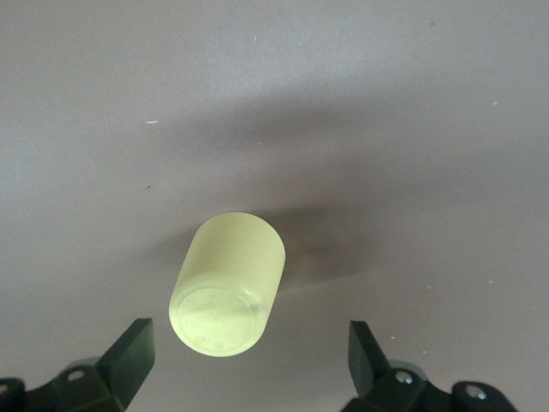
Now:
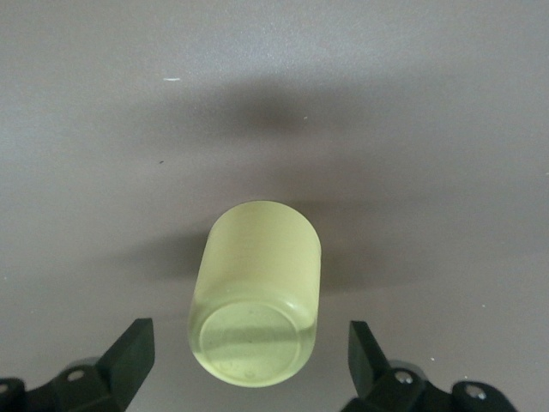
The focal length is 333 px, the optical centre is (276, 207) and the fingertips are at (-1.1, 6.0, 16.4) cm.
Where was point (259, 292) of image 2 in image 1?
[218, 281]
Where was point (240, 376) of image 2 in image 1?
[212, 348]
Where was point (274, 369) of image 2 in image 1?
[237, 340]
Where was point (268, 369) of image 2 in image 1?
[232, 341]
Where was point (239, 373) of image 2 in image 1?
[211, 346]
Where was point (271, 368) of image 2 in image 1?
[235, 340]
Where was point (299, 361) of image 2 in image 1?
[256, 334]
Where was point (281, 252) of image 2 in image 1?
[241, 252]
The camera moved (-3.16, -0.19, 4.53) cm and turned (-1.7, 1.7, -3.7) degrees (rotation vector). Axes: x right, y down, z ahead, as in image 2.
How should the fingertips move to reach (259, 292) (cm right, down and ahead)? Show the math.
Same point in image 1: (218, 281)
Lens distortion: small
Without the rotation = (218, 281) rotated by (1.7, -1.7, 3.7) degrees = (204, 267)
Parallax in x = 204 − 259 = -55 px
Pixels from centre = 204 − 276 = -72 px
Depth = (focal length × move right − pixels from centre × move ahead) ÷ parallax = (333 × (-3.16) − (-72) × 4.53) ÷ (-55) = (-1052.28 − (-326.16)) ÷ (-55) = -726.12 ÷ (-55) = 13.2 cm
Right of the camera = (x − centre x) × depth ÷ focal length = (259 − 276) × 13.2 ÷ 333 = -0.7 cm
Down from the camera = (y − centre y) × depth ÷ focal length = (292 − 207) × 13.2 ÷ 333 = 3.4 cm
From the fingertips = (right, down, depth) − fingertips = (-0.7, 3.4, 13.2) − (-1.1, 6.0, 16.4) = (0.4, -2.6, -3.2) cm
If I closed now, would that point be between the fingertips? no
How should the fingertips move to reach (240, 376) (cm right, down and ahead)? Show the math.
Same point in image 1: (212, 348)
Lens distortion: small
Without the rotation = (212, 348) rotated by (1.7, -1.7, 3.7) degrees = (194, 333)
Parallax in x = 194 − 240 = -46 px
Pixels from centre = 194 − 276 = -82 px
Depth = (focal length × move right − pixels from centre × move ahead) ÷ parallax = (333 × (-3.16) − (-82) × 4.53) ÷ (-46) = (-1052.28 − (-371.46)) ÷ (-46) = -680.82 ÷ (-46) = 14.8 cm
Right of the camera = (x − centre x) × depth ÷ focal length = (240 − 276) × 14.8 ÷ 333 = -1.6 cm
Down from the camera = (y − centre y) × depth ÷ focal length = (376 − 207) × 14.8 ÷ 333 = 7.5 cm
From the fingertips = (right, down, depth) − fingertips = (-1.6, 7.5, 14.8) − (-1.1, 6.0, 16.4) = (-0.5, 1.5, -1.6) cm
If I closed now, would that point be between the fingertips? maybe
